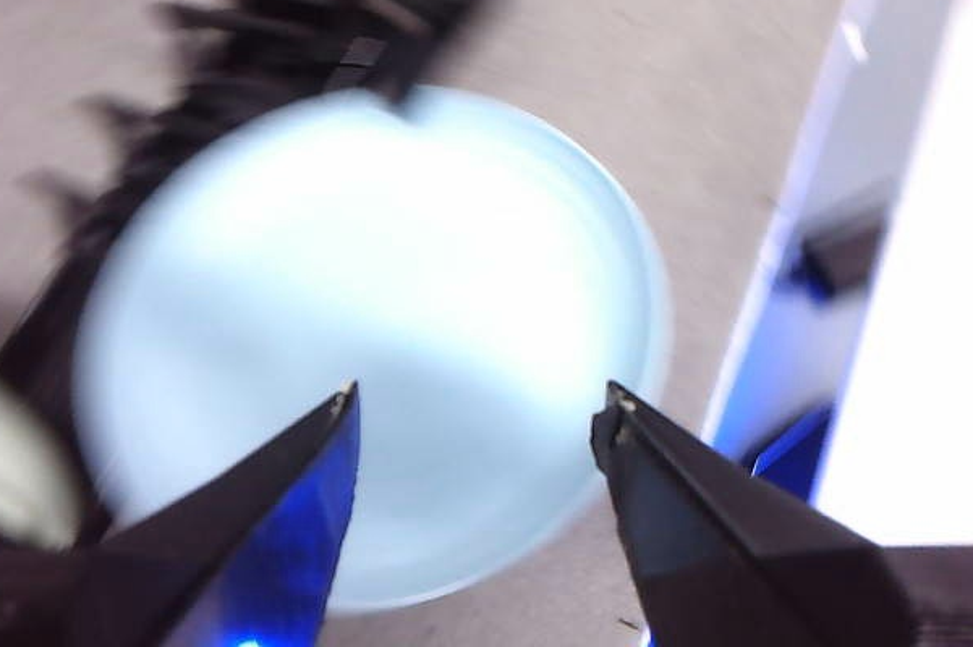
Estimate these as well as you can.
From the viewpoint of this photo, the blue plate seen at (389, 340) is 300 millimetres away.
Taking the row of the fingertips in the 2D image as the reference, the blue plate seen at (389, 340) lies above it.
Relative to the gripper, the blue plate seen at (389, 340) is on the left.
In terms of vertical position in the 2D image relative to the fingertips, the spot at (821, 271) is further up.
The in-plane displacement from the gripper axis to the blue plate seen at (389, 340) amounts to 39 millimetres to the left and 65 millimetres down.
